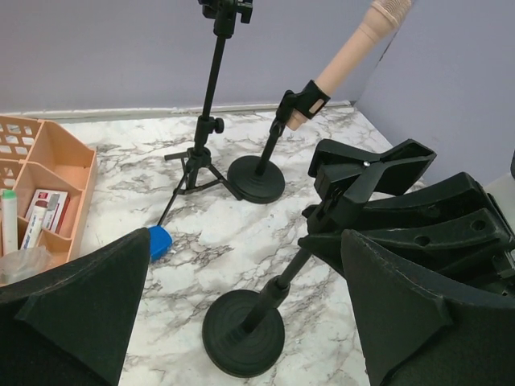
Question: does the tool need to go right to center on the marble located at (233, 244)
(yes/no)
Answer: no

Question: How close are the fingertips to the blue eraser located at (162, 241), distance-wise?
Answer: ~32.7 cm

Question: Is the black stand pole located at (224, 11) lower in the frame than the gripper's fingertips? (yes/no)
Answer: no

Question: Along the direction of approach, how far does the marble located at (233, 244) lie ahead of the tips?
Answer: ~18.2 cm

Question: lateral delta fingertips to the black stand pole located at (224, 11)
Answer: 3.0 cm left

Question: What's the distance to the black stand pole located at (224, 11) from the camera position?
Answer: ~32.0 cm

